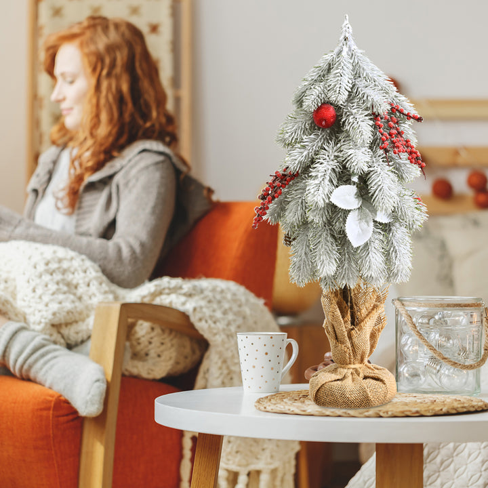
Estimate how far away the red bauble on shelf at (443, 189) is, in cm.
521.3
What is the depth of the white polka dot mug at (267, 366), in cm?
222.5
